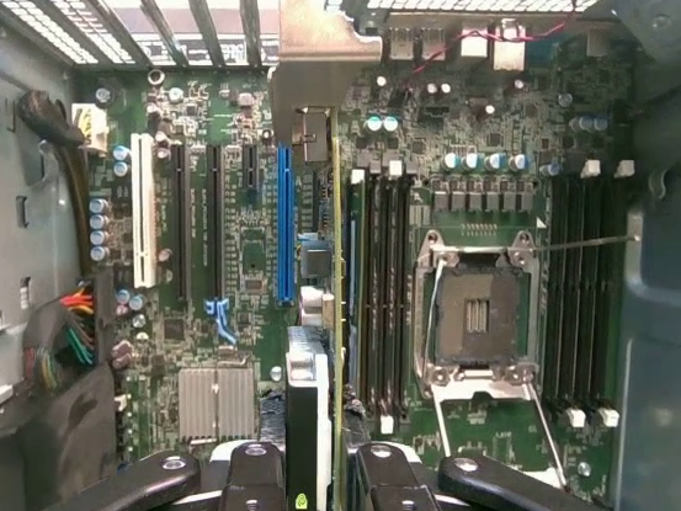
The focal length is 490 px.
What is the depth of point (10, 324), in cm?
21.4
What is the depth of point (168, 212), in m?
0.285
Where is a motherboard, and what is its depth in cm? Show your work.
Location: (482, 171)
Endpoints: (93, 238), (621, 272)
Span in pixels = √((621 − 93)² + (272 − 238)²) = 529 px
True span ≈ 31.7 cm
Depth = focal length × true span ÷ span in pixels = 490 × 31.7 ÷ 529 = 29.4 cm
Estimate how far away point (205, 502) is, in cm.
9.4
